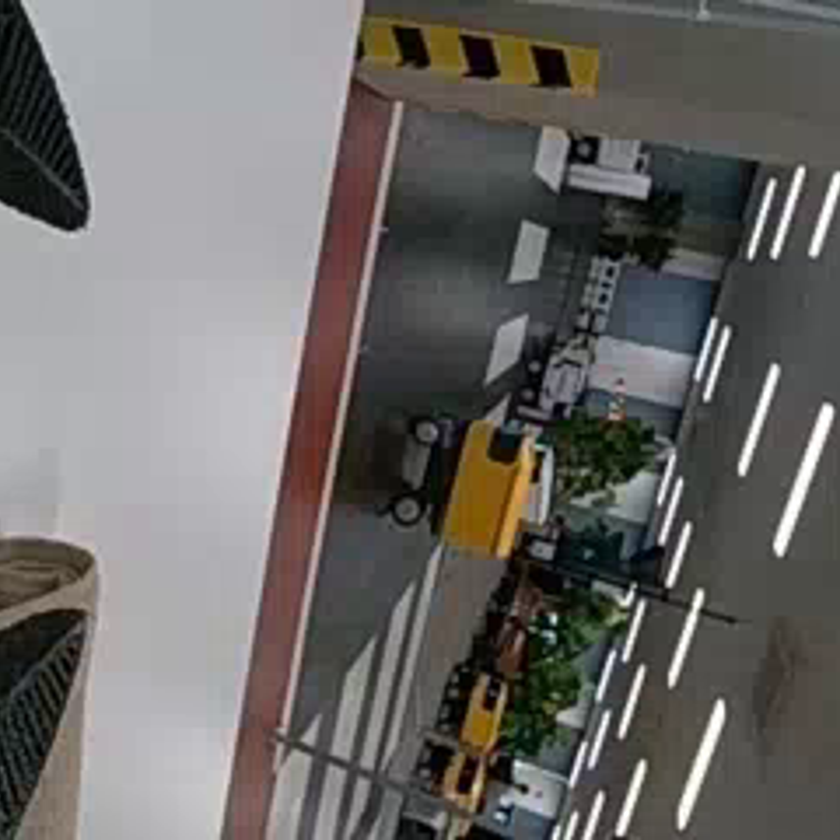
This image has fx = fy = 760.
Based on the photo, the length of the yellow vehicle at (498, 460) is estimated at 2.3 ft.
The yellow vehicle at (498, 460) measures 1.5 ft across.
